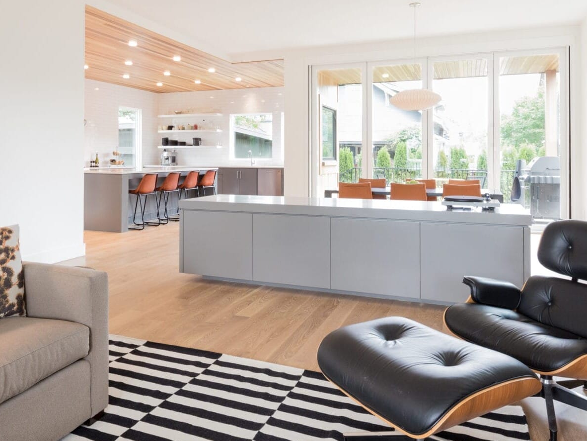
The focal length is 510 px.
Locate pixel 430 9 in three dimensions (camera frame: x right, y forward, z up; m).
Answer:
(1.72, 6.51, 2.65)

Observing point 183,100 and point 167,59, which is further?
point 183,100

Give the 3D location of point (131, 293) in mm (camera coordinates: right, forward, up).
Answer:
(-1349, 4252, -609)

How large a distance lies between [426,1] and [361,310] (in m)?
4.23

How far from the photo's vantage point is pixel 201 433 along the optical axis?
2.02 meters

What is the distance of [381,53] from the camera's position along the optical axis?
8.27 m

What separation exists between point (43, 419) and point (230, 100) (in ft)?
35.7

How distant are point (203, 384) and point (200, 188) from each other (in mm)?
8789

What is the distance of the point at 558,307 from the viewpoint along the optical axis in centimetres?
239

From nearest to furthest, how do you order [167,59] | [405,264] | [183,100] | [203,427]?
[203,427]
[405,264]
[167,59]
[183,100]

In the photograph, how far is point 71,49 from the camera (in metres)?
5.63

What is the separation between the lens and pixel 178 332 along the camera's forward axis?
10.8 ft

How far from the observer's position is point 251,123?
39.7 feet

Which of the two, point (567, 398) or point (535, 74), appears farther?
point (535, 74)

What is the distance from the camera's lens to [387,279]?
394cm

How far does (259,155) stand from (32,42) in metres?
7.19

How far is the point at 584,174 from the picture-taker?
720cm

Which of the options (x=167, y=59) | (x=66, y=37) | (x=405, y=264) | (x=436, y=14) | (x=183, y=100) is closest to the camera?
(x=405, y=264)

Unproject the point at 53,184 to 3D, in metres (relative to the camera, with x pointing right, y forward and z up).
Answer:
(-2.57, 5.47, 0.38)

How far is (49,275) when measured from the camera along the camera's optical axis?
212 cm

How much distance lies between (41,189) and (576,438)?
513 cm

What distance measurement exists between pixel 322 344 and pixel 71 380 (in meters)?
0.98

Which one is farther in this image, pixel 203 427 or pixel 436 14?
pixel 436 14
